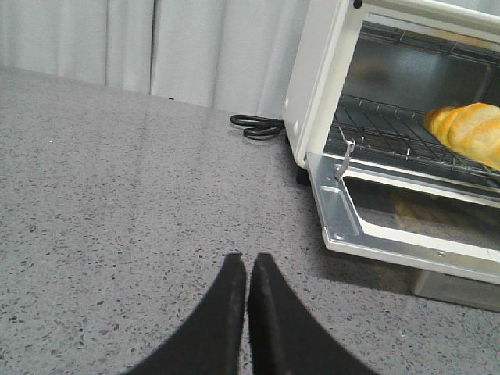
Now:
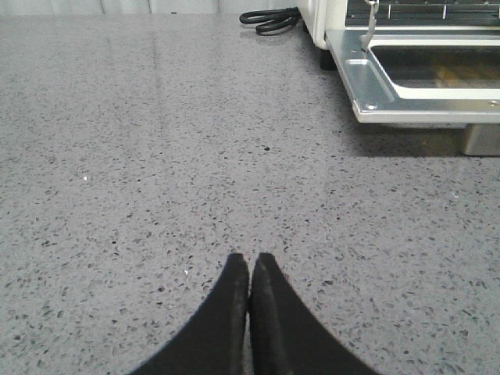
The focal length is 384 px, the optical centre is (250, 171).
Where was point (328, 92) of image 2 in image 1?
[301, 207]
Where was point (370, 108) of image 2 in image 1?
[338, 238]
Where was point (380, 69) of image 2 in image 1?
[349, 200]
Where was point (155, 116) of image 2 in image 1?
[140, 201]
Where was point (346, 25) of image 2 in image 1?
[324, 151]
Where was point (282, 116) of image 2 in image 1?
[257, 223]
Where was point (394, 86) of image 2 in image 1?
[360, 220]
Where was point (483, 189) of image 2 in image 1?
[426, 332]
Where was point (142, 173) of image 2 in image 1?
[119, 258]
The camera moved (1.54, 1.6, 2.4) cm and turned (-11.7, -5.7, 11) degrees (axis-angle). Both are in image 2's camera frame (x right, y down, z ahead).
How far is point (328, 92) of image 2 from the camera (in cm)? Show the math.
Same point in image 1: (301, 207)
Lens distortion: small
Corrected for the turn = (301, 207) rotated by (11.7, 5.7, -11) degrees = (339, 114)
Parallax in y = 114 - 92 = 22 px
Pixels from centre = 114 - 171 = -57 px
Depth = (focal length * move down - pixels from centre * move ahead) / parallax = (384 * 1.6 - (-57) * 2.4) / 22 = (614.4 - (-136.8)) / 22 = 751.2 / 22 = 34.1 cm
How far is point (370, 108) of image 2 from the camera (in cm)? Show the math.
Same point in image 1: (338, 238)
Lens distortion: small
Corrected for the turn = (338, 238) rotated by (11.7, 5.7, -11) degrees = (382, 138)
Parallax in y = 138 - 108 = 30 px
Pixels from centre = 138 - 171 = -33 px
Depth = (focal length * move down - pixels from centre * move ahead) / parallax = (384 * 1.6 - (-33) * 2.4) / 30 = (614.4 - (-79.2)) / 30 = 693.6 / 30 = 23.1 cm
